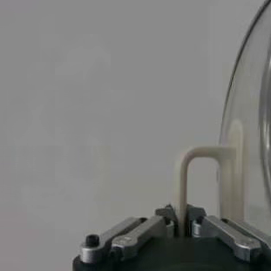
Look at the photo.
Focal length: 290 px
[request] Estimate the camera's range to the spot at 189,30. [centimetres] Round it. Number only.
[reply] 52
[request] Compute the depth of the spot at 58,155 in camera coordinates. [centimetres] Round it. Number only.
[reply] 53
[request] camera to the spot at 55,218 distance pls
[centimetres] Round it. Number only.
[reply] 52
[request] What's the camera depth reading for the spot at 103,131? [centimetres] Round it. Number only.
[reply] 53
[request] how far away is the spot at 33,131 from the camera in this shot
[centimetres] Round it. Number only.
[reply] 54
